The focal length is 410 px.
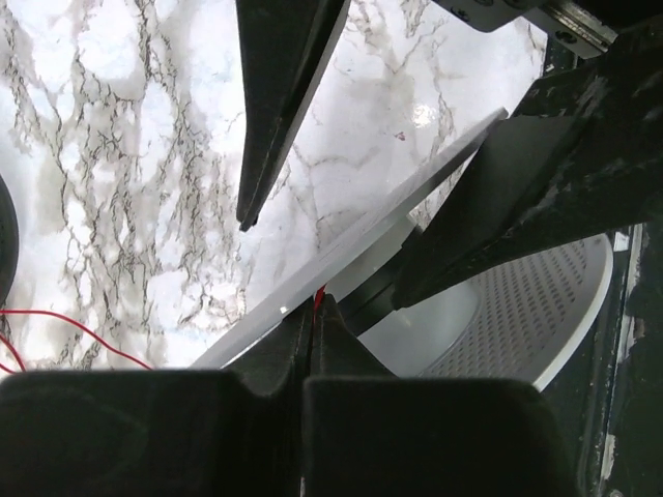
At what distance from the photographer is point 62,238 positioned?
0.289 meters

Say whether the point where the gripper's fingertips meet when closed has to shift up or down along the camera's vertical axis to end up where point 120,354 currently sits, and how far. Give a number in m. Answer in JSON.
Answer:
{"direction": "down", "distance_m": 0.054}

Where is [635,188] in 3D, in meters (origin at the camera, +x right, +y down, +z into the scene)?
(0.052, -0.011, 0.069)

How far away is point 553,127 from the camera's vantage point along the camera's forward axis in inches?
3.48

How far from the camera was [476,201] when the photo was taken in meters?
0.108

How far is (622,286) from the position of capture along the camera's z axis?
1.087 feet

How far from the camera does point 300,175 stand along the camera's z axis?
12.12 inches

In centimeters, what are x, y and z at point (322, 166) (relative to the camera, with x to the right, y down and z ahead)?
(-0.9, -6.7, 31.0)

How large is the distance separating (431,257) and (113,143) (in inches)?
10.73

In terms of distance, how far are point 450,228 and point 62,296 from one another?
0.289m

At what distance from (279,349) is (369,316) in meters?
0.073

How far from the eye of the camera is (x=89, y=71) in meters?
0.294

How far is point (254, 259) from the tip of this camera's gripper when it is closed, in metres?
0.163

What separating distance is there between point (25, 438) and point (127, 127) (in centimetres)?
31.3

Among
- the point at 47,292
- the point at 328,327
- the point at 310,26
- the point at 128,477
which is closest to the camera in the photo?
the point at 128,477

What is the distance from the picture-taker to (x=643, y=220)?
0.241ft

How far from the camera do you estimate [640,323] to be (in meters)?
0.329

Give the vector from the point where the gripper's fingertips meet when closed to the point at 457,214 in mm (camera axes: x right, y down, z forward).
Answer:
(41, -30, -35)

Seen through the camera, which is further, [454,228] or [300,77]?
[454,228]

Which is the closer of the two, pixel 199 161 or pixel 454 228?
pixel 454 228

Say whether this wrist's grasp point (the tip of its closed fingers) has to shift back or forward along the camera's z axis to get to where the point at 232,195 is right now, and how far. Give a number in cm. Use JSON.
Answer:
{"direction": "forward", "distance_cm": 15.3}

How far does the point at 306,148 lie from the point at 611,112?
0.251 meters

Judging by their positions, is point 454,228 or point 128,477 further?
point 454,228

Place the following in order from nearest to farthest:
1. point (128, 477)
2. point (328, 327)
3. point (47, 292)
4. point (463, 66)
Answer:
point (128, 477) < point (328, 327) < point (47, 292) < point (463, 66)

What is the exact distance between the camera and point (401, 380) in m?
0.034

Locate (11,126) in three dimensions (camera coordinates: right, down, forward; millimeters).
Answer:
(-231, -91, 288)

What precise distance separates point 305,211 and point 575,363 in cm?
25.1
